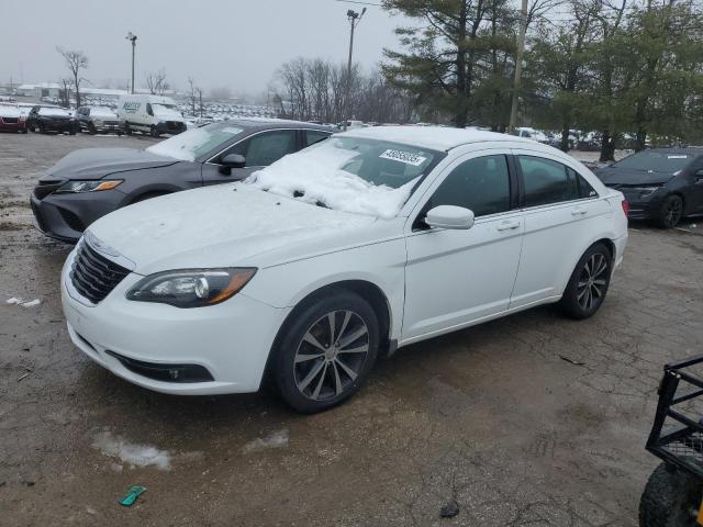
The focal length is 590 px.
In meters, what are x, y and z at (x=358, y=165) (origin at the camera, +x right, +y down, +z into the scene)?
(0.05, -0.70, 4.17)

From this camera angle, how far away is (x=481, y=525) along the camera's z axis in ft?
8.51

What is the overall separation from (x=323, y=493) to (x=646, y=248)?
25.1 ft

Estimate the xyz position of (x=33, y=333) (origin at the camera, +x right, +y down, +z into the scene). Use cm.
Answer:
(-228, 50, 421)

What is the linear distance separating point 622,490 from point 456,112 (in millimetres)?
28603

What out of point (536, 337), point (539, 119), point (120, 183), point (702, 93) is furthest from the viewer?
point (539, 119)

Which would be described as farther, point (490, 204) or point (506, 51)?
point (506, 51)

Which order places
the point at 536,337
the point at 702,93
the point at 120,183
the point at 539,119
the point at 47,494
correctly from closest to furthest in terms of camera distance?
the point at 47,494, the point at 536,337, the point at 120,183, the point at 702,93, the point at 539,119

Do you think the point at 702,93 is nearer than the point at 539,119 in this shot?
Yes

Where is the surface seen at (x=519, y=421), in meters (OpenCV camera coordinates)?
(0.99, 0.94, 3.49)

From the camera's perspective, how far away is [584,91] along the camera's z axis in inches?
874

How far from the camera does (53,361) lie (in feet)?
12.5

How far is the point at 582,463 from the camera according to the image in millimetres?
3121

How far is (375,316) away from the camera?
3.45 meters

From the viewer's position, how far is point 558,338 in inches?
189

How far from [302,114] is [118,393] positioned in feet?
212

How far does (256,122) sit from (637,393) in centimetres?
480

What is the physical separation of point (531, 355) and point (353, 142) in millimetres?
2114

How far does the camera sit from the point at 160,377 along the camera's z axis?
294 cm

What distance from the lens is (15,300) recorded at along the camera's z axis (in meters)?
4.80

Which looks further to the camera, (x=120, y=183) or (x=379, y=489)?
(x=120, y=183)

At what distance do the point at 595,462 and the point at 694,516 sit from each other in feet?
2.89

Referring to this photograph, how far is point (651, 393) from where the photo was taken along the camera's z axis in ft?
13.0
